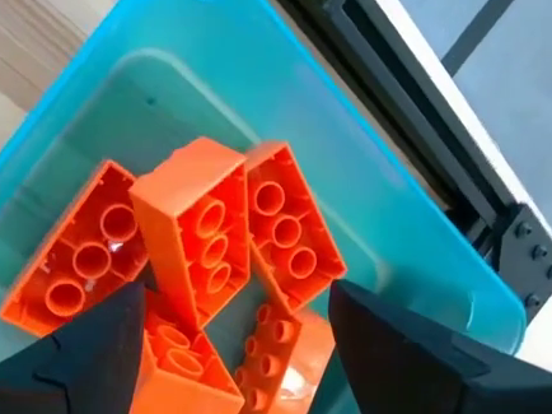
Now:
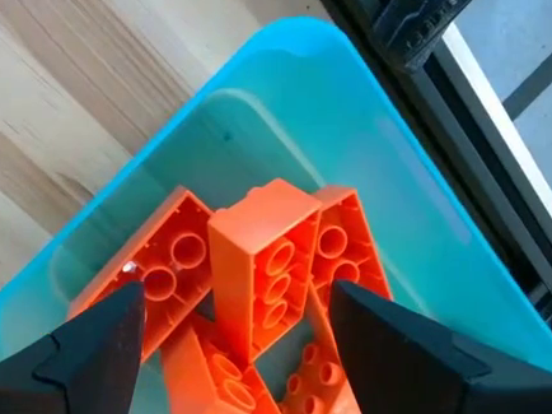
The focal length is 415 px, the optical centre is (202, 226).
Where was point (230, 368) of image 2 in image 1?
[178, 338]
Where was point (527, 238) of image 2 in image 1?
[462, 175]
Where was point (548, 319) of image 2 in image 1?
[488, 253]
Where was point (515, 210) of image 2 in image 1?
[448, 148]
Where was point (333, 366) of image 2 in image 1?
[285, 323]
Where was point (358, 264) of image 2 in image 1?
[298, 218]
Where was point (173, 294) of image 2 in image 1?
[110, 270]
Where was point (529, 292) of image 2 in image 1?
[468, 230]
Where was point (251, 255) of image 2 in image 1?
[173, 218]
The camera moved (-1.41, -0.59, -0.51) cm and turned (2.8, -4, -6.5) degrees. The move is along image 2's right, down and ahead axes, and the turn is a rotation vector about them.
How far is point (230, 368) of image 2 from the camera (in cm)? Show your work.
In image 1: (178, 338)
Lens distortion: small
With the camera's turn undone = (178, 338) rotated by (-2.8, 4, 6.5) degrees = (193, 358)
Shift in x = 193 − 230 = -37 px
Pixels from centre = 193 − 202 = -9 px
Depth = (focal length × move right − pixels from centre × move ahead) / shift = (415 × (-1.41) − (-9) × (-0.51)) / (-37) = (-585.15 − 4.59) / (-37) = -589.74 / (-37) = 15.9 cm
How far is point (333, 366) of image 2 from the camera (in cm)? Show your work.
In image 1: (285, 323)
Lens distortion: small
With the camera's turn undone = (285, 323) rotated by (-2.8, 4, 6.5) degrees = (304, 357)
Shift in x = 304 − 333 = -29 px
Pixels from centre = 304 − 202 = 102 px
Depth = (focal length × move right − pixels from centre × move ahead) / shift = (415 × (-1.41) − 102 × (-0.51)) / (-29) = (-585.15 − (-52.02)) / (-29) = -533.13 / (-29) = 18.4 cm
